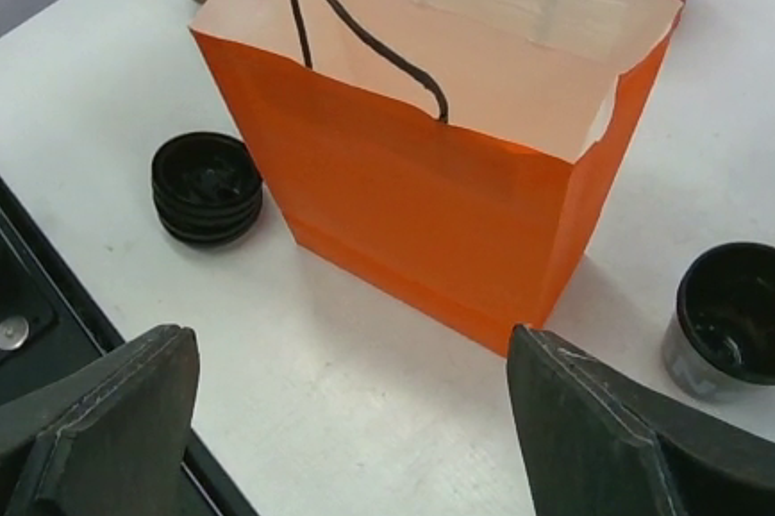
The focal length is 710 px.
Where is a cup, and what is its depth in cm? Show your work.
Location: (756, 322)
Endpoints: (750, 243), (750, 390)
Size in the image = 390 - 243 = 147 px
True size ≈ 9.2 cm
Distance = focal length * true size / size in the image = 710 * 9.2 / 147 = 44.4 cm
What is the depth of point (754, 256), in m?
0.44
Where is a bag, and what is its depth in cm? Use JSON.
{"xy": [438, 152], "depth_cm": 34.3}
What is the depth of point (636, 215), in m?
0.57
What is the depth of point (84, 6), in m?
0.77
